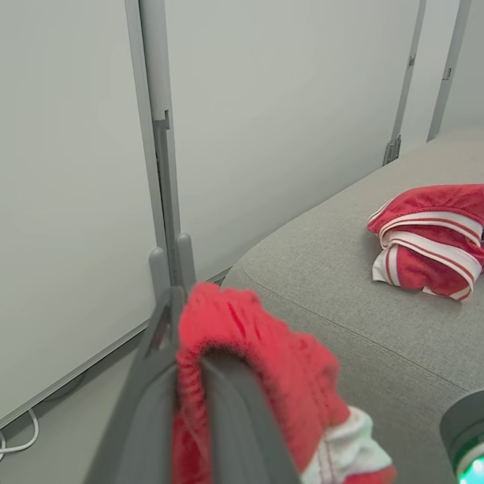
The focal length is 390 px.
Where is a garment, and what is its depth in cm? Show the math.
Pixel: (449, 231)
Opposite edges: (446, 185), (457, 299)
Apparent span = √((457 − 446)² + (299 − 185)²) = 115 px
True span ≈ 12.4 cm
Depth = focal length × true span / apparent span = 390 × 12.4 / 115 = 42.1 cm
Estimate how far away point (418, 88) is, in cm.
127.7
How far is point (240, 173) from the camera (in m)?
0.893
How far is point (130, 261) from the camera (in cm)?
75.2
